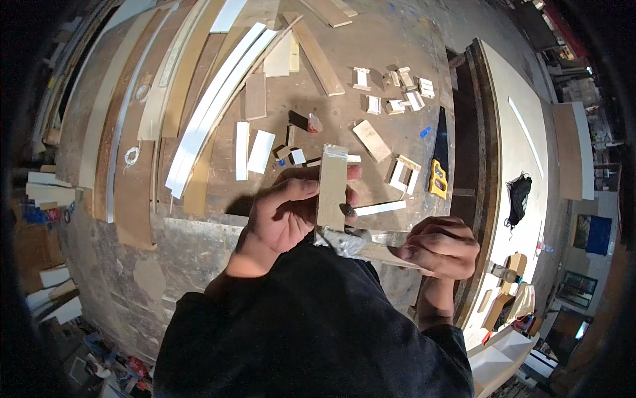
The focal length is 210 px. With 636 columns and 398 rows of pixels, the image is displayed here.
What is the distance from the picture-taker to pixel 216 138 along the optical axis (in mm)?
597

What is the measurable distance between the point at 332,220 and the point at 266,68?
670mm

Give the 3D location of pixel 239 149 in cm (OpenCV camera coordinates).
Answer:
(-26.4, -15.7, 60.7)

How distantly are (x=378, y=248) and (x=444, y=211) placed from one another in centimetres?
72.3

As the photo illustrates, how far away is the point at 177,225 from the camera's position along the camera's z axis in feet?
3.798

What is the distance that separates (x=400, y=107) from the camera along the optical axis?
66.5 cm

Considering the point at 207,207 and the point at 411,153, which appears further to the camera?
the point at 411,153

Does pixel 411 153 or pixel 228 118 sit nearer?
pixel 228 118

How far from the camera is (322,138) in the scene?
668 millimetres

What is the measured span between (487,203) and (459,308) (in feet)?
2.331

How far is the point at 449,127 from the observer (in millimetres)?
727

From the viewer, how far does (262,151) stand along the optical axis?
0.613 m

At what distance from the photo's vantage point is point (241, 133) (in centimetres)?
60.4

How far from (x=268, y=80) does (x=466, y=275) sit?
0.751 metres

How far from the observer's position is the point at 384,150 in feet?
2.231

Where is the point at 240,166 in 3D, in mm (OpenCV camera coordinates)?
(-258, -100, 609)

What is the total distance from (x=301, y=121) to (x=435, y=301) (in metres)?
0.627

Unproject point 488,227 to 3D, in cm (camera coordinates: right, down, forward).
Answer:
(94.6, 16.4, 87.5)

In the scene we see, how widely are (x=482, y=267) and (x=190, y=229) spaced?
1874 millimetres

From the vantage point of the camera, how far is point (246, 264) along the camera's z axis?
0.845ft
